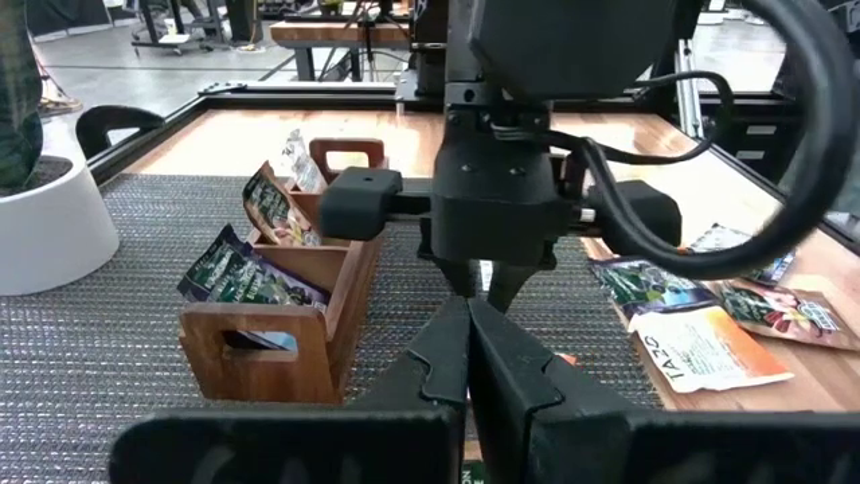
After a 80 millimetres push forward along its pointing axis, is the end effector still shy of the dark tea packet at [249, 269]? yes
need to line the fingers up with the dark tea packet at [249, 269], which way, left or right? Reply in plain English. Relative to the end effector, the dark tea packet at [249, 269] falls on the left.
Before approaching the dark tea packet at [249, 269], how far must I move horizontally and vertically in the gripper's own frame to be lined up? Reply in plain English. The in-plane displacement from the gripper axis to the dark tea packet at [249, 269] amounts to 120 millimetres to the left and 45 millimetres down.
